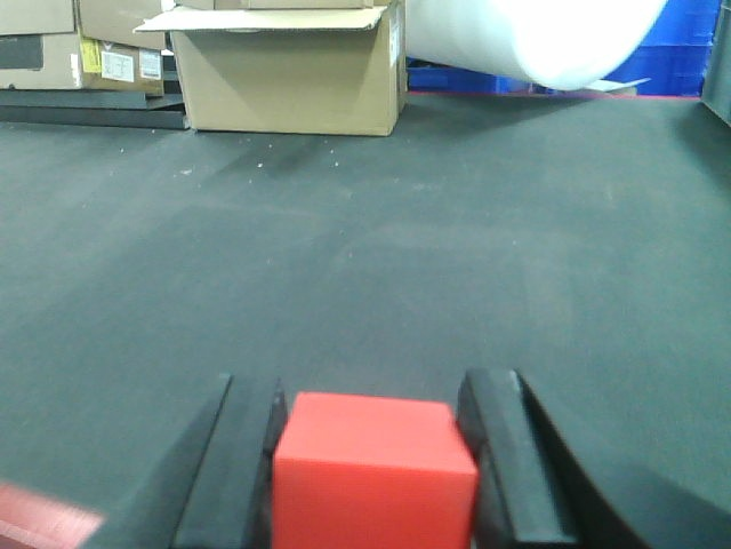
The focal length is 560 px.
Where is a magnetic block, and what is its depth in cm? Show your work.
Position in the image: (376, 474)
Edge pixels: (273, 470), (478, 470)
Size in pixels = 478 - 273 = 205 px
True size ~ 3.2 cm
Depth = focal length * true size / size in pixels = 560 * 3.2 / 205 = 8.7 cm
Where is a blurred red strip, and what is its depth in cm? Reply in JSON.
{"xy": [40, 518], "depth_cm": 41.4}
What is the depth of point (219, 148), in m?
1.140
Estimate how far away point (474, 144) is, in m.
1.059
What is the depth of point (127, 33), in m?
1.306
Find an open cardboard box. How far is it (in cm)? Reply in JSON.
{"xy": [291, 74], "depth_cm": 112.3}
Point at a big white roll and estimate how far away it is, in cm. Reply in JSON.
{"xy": [537, 34], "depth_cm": 107.1}
